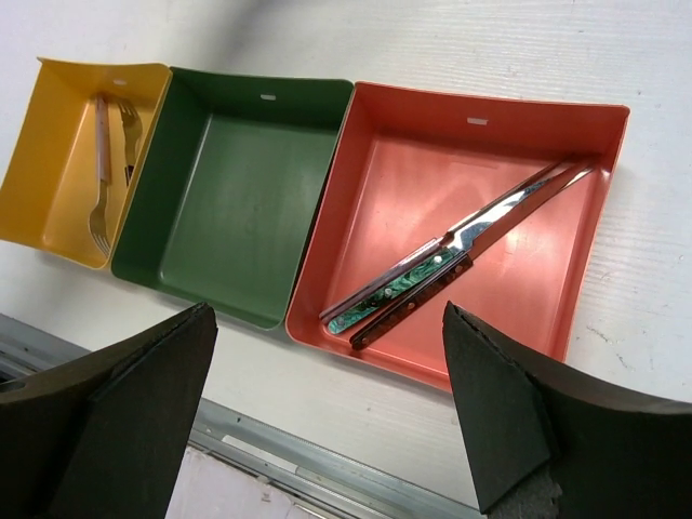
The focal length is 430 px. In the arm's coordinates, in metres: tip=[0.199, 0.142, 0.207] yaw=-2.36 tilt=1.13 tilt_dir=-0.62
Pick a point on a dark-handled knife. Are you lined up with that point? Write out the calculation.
Dark-handled knife: pixel (417, 304)
Going straight down, the gripper lands at: (422, 337)
Gap right in the picture: about -0.003 m
Gap up in the picture: about 0.025 m
Picture right, in the arm's axes = (cos(yaw), sin(yaw)) = (cos(-2.36), sin(-2.36)) = (-0.710, -0.704)
Picture up, in the arm's axes = (-sin(yaw), cos(yaw)) = (0.704, -0.710)
Move = gap right * picture right + gap up * picture up = -0.003 * (-0.710, -0.704) + 0.025 * (0.704, -0.710) = (0.020, -0.016) m
Goal = tip + move = (0.199, 0.142) + (0.020, -0.016) = (0.219, 0.126) m
Distance to move = sqrt(0.020^2 + (-0.016)^2) = 0.026 m
Lined up (within 0.02 m)? 0.026 >= 0.02, so no
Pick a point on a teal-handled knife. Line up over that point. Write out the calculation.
Teal-handled knife: pixel (400, 283)
Going straight down, the gripper lands at: (422, 337)
Gap right in the picture: about -0.016 m
Gap up in the picture: about 0.042 m
Picture right, in the arm's axes = (cos(yaw), sin(yaw)) = (cos(-2.36), sin(-2.36)) = (-0.710, -0.704)
Picture up, in the arm's axes = (-sin(yaw), cos(yaw)) = (0.704, -0.710)
Move = gap right * picture right + gap up * picture up = -0.016 * (-0.710, -0.704) + 0.042 * (0.704, -0.710) = (0.041, -0.019) m
Goal = tip + move = (0.199, 0.142) + (0.041, -0.019) = (0.240, 0.123) m
Distance to move = sqrt(0.041^2 + (-0.019)^2) = 0.045 m
Lined up to begin with (within 0.02 m)? 0.045 >= 0.02, so no
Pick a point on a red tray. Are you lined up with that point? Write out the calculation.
Red tray: pixel (400, 184)
Going straight down, the gripper lands at: (422, 337)
Gap right in the picture: about -0.015 m
Gap up in the picture: about 0.128 m
Picture right, in the arm's axes = (cos(yaw), sin(yaw)) = (cos(-2.36), sin(-2.36)) = (-0.710, -0.704)
Picture up, in the arm's axes = (-sin(yaw), cos(yaw)) = (0.704, -0.710)
Move = gap right * picture right + gap up * picture up = -0.015 * (-0.710, -0.704) + 0.128 * (0.704, -0.710) = (0.101, -0.080) m
Goal = tip + move = (0.199, 0.142) + (0.101, -0.080) = (0.300, 0.062) m
Distance to move = sqrt(0.101^2 + (-0.080)^2) = 0.129 m
Lined up (within 0.02 m)? 0.129 >= 0.02, so no
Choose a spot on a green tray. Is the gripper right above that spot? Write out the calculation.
Green tray: pixel (238, 195)
Going straight down, the gripper lands at: (422, 337)
Gap right in the picture: about -0.174 m
Gap up in the picture: about 0.138 m
Picture right, in the arm's axes = (cos(yaw), sin(yaw)) = (cos(-2.36), sin(-2.36)) = (-0.710, -0.704)
Picture up, in the arm's axes = (-sin(yaw), cos(yaw)) = (0.704, -0.710)
Move = gap right * picture right + gap up * picture up = -0.174 * (-0.710, -0.704) + 0.138 * (0.704, -0.710) = (0.221, 0.025) m
Goal = tip + move = (0.199, 0.142) + (0.221, 0.025) = (0.420, 0.167) m
Distance to move = sqrt(0.221^2 + 0.025^2) = 0.222 m
Lined up (within 0.02 m)? 0.222 >= 0.02, so no
